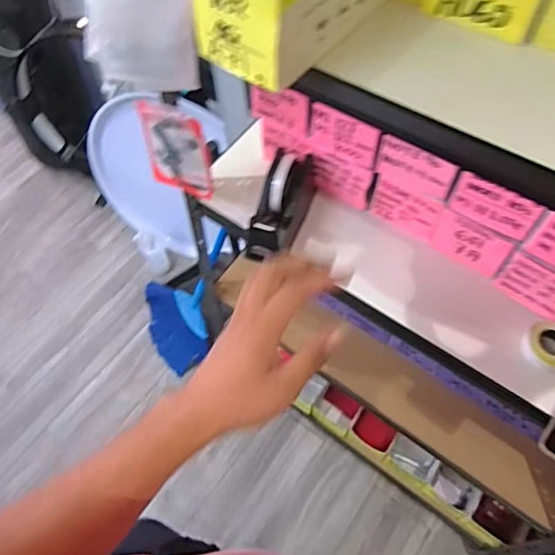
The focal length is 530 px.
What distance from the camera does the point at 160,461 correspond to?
1.391 feet

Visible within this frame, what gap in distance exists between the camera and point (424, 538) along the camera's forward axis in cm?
139.2

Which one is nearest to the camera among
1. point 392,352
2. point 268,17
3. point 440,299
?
point 268,17

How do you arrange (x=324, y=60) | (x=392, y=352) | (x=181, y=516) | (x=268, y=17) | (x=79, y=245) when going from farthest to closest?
(x=79, y=245) > (x=181, y=516) > (x=392, y=352) > (x=324, y=60) > (x=268, y=17)

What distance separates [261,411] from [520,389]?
404mm

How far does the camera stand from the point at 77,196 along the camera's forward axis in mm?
1867

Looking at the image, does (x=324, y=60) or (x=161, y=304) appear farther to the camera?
(x=161, y=304)

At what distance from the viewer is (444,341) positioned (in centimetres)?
72.5

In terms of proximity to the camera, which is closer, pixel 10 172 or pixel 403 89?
pixel 403 89

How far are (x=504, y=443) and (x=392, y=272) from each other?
1.437 feet

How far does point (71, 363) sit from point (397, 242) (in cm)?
113.8

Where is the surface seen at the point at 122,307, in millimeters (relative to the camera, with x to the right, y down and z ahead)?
(-488, 91, 1648)

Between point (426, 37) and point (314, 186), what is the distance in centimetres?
36.2

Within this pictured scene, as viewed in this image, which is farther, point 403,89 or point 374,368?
point 374,368

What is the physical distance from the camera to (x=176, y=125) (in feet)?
2.190

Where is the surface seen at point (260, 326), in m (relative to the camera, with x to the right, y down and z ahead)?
(-0.015, 0.037, 0.428)

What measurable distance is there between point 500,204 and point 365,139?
6.97 inches

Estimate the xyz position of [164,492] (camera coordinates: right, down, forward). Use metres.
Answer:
(-0.301, 0.561, 1.447)

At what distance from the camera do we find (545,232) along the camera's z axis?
637 millimetres

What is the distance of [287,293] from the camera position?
1.429 ft

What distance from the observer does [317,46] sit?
0.457 metres

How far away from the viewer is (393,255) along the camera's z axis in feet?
2.608

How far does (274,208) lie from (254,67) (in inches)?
12.25
